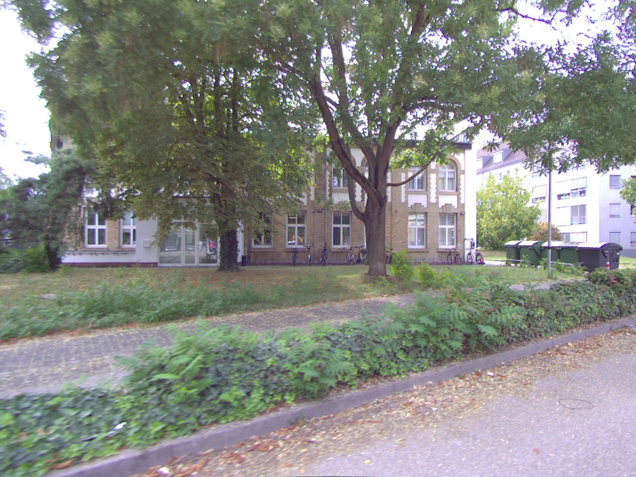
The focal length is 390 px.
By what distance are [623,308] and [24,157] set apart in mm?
21995

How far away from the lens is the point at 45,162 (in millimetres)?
16295

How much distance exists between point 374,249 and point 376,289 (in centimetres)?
289

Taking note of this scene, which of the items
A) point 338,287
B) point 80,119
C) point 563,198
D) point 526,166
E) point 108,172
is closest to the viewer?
point 80,119

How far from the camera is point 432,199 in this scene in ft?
83.8

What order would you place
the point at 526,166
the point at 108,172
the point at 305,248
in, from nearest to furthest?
the point at 526,166
the point at 108,172
the point at 305,248

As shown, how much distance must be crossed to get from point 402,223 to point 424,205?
1921mm

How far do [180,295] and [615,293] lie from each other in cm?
811

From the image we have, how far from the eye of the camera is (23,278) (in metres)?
13.1

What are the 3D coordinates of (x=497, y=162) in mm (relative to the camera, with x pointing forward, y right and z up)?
(59229, 27632, 11265)

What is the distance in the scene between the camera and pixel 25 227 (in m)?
16.5

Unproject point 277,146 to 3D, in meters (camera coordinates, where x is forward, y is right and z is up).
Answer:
(5.30, -0.54, 1.18)

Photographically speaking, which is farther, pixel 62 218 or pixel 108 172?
pixel 108 172

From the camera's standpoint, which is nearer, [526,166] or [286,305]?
[286,305]

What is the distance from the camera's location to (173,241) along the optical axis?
23.9m

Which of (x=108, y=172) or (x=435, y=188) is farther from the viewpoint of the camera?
(x=435, y=188)

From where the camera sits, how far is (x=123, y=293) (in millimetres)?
7352

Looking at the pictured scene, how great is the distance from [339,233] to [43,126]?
17306mm

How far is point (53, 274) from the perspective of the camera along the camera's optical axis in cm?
1448

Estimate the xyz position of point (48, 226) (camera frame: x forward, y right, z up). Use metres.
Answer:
(16.71, -11.19, 0.48)

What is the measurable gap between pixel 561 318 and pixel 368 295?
387 cm

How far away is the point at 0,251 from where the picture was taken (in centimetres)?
1792

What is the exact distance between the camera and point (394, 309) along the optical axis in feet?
23.0
